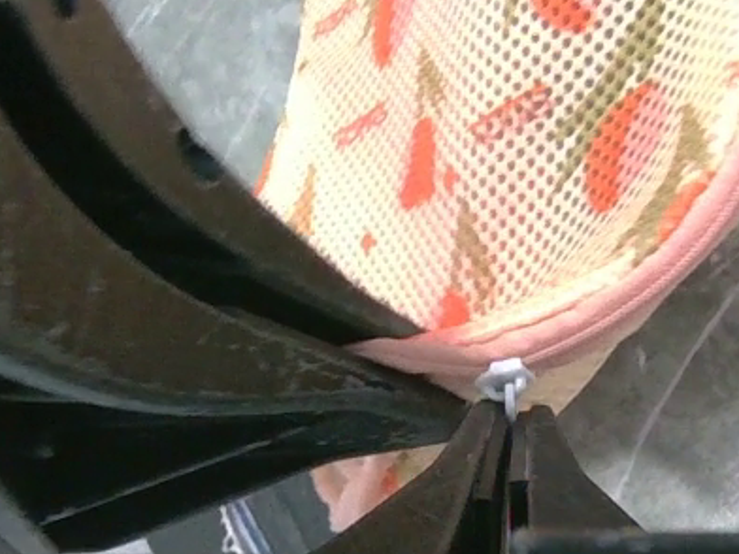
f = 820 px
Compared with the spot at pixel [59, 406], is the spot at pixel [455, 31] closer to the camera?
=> No.
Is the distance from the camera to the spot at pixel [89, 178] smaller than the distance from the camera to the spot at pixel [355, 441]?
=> Yes.
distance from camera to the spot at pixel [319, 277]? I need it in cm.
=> 14 cm.
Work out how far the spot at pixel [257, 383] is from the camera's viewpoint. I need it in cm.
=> 13 cm.
